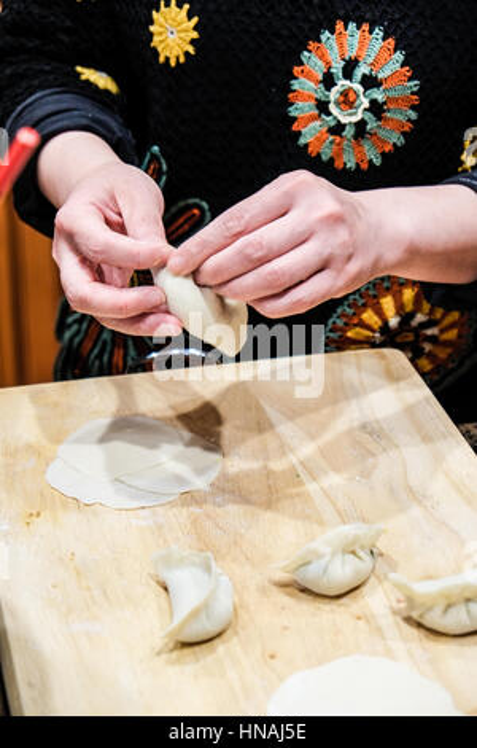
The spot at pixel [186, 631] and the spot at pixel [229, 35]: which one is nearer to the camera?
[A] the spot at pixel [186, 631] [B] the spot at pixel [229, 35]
[A] the spot at pixel [186, 631]
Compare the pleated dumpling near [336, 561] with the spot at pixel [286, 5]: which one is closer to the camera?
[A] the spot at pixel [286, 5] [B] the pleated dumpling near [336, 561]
[B] the pleated dumpling near [336, 561]
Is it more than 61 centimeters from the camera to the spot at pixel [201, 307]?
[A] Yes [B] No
[A] Yes
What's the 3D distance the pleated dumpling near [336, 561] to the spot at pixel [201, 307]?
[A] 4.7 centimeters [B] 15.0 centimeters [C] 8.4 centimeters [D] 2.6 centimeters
[B] 15.0 centimeters
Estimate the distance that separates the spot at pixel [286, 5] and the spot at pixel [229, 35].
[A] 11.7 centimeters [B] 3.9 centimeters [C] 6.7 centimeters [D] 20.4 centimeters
[B] 3.9 centimeters
